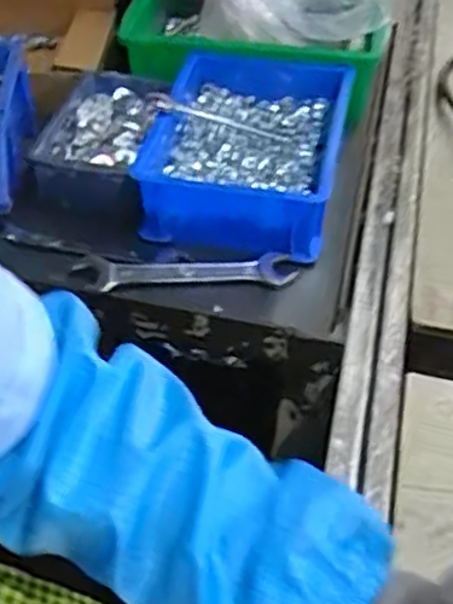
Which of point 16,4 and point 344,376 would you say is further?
point 16,4

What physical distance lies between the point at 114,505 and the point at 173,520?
0.028 m

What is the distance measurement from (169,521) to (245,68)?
0.471 meters

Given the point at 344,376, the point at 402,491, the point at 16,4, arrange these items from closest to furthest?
the point at 402,491 < the point at 344,376 < the point at 16,4

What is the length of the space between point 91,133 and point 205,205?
0.471 ft

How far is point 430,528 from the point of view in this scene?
16.56 inches

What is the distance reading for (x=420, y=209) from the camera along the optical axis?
0.621m

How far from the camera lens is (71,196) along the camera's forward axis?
0.574m

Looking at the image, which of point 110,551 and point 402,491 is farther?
point 402,491

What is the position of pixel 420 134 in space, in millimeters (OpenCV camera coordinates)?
(176, -152, 678)

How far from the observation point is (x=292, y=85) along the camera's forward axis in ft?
2.204

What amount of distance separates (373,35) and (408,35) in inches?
9.83

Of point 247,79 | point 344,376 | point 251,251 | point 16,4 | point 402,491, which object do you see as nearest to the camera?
point 402,491

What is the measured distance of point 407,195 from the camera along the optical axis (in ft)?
2.113

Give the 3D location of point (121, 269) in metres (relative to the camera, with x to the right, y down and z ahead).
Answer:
(-0.079, -0.024, 0.541)

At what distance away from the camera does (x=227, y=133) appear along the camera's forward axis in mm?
647

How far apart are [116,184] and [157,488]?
0.300 metres

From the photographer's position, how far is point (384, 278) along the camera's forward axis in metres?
0.583

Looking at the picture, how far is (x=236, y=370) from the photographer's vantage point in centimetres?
54.6

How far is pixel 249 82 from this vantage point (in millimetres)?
684

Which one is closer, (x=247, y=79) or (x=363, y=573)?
(x=363, y=573)

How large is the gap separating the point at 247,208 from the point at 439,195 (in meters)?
0.195

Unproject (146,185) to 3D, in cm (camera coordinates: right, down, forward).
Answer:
(-6.0, -8.8, 55.0)
